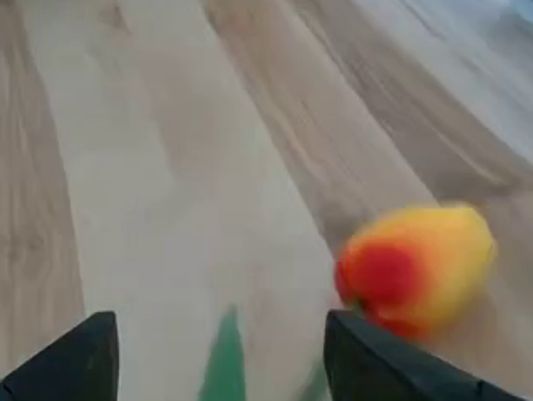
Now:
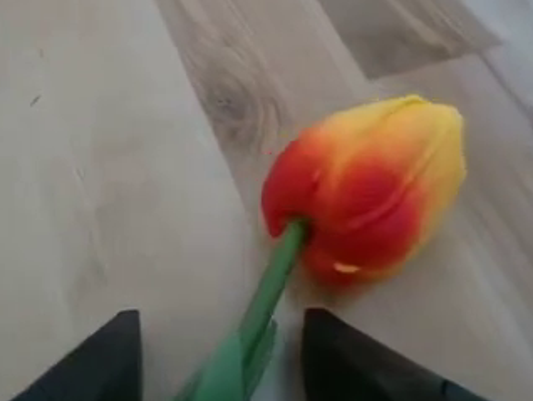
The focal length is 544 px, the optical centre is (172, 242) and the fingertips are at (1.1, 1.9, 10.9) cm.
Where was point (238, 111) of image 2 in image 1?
[347, 236]
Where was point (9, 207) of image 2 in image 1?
[186, 303]
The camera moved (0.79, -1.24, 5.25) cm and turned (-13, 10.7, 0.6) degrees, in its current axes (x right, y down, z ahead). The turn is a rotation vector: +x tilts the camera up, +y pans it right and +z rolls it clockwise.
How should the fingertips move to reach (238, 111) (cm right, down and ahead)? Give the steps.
Same point in image 1: (347, 236)
Lens distortion: small
With the camera's turn undone = (347, 236) rotated by (13, -10.7, -0.6) degrees = (242, 111)
Disparity in x = 242 - 238 = 4 px, too small to triangulate
Depth by eye: about 12.7 cm
Right of the camera = (x - centre x) * depth / focal length = (238 - 172) * 12.7 / 544 = 1.5 cm
Down from the camera = (y - centre y) * depth / focal length = (111 - 242) * 12.7 / 544 = -3.1 cm
From the fingertips = (right, down, depth) - fingertips = (1.5, -3.1, 12.7) - (1.1, 1.9, 10.9) = (0.4, -5.0, 1.8) cm
Between the fingers? no
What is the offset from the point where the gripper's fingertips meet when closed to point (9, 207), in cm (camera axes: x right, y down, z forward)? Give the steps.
Same point in image 1: (186, 303)
Lens distortion: small
With the camera's turn undone = (186, 303) rotated by (13, -10.7, -0.6) degrees = (83, 179)
Disparity in x = 83 - 9 = 74 px
Pixels from centre = 83 - 172 = -89 px
Depth = (focal length * move right - pixels from centre * move ahead) / disparity = (544 * 0.79 - (-89) * 5.25) / 74 = (429.76 - (-467.25)) / 74 = 897.01 / 74 = 12.1 cm
Right of the camera = (x - centre x) * depth / focal length = (9 - 172) * 12.1 / 544 = -3.6 cm
Down from the camera = (y - centre y) * depth / focal length = (207 - 242) * 12.1 / 544 = -0.8 cm
From the fingertips = (right, down, depth) - fingertips = (-3.6, -0.8, 12.1) - (1.1, 1.9, 10.9) = (-4.7, -2.7, 1.2) cm
Between the fingers? no
